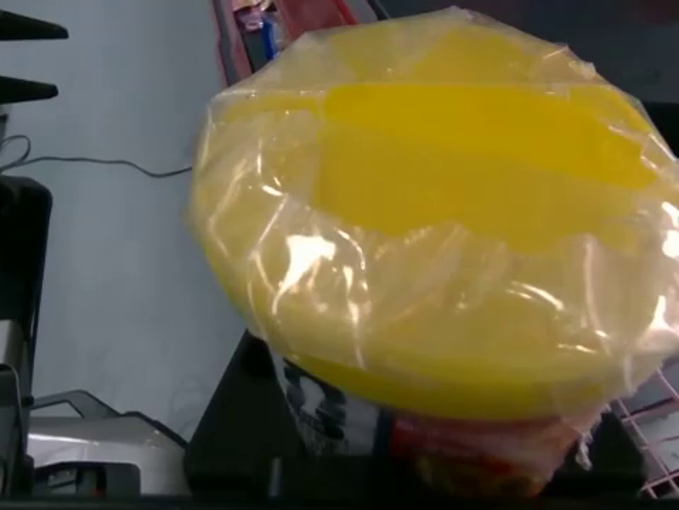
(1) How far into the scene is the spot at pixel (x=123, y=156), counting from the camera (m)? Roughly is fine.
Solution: That's 1.46 m.
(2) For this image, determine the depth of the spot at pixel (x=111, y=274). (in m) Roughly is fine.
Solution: Looks like 1.21 m.
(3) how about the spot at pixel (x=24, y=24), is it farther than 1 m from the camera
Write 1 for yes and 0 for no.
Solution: 0
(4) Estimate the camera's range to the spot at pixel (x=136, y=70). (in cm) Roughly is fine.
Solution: I'd say 172 cm.
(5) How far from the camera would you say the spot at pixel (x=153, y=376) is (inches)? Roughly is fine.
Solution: Close to 41 in.
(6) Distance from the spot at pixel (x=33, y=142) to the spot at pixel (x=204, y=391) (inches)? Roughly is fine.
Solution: It comes to 42 in.
